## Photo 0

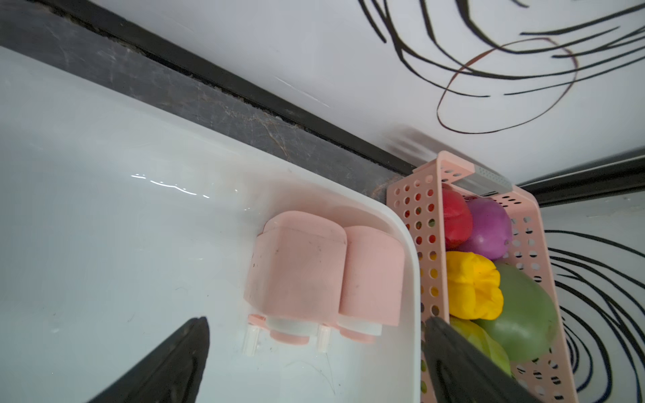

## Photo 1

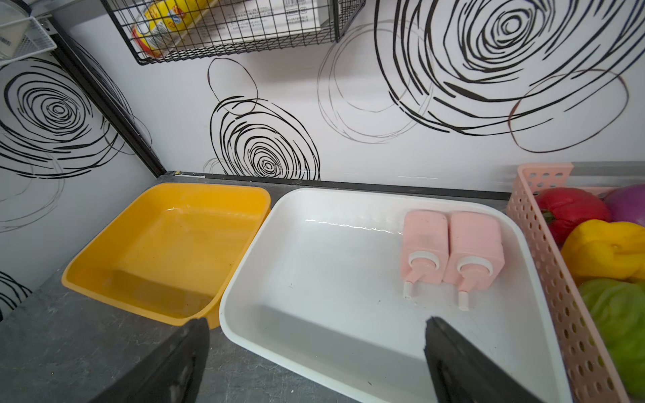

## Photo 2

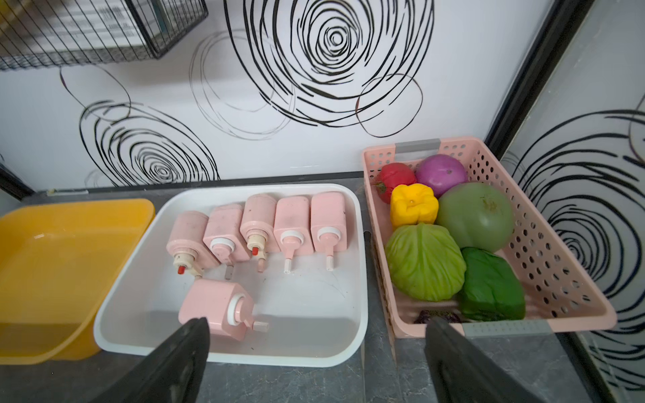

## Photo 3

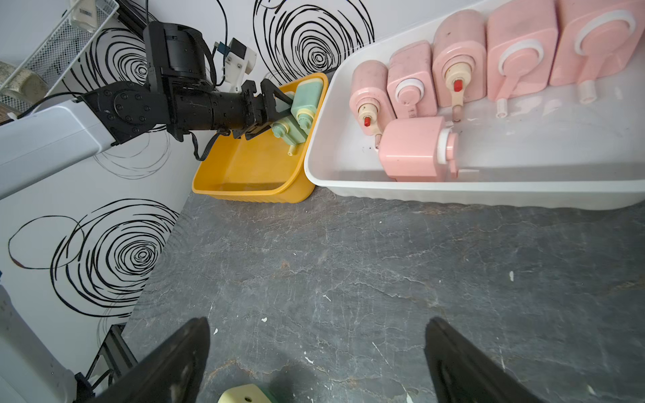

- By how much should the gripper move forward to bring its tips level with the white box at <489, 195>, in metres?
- 0.123 metres.
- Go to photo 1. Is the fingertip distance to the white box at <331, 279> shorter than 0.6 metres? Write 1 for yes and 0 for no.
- 1
